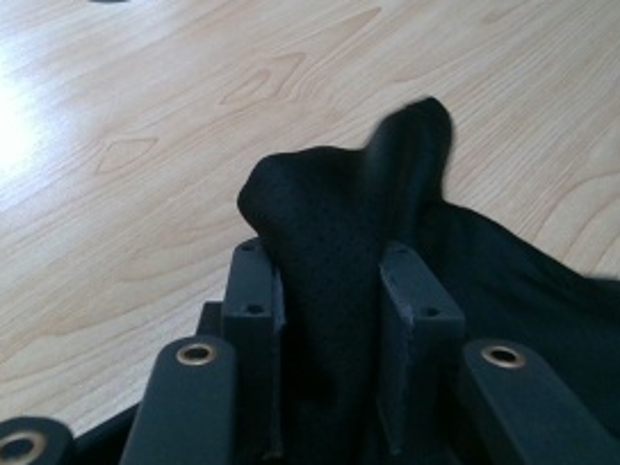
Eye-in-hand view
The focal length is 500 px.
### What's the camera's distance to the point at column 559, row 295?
18.0 cm

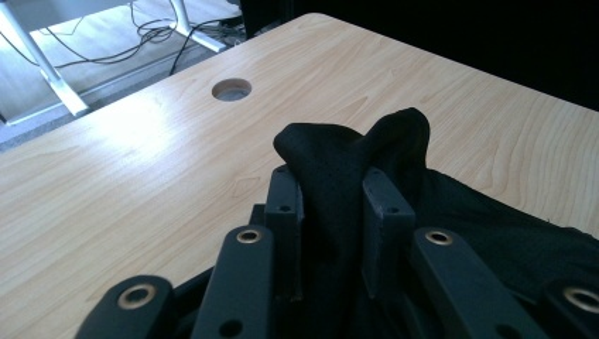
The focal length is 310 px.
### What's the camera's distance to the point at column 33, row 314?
20.7 cm

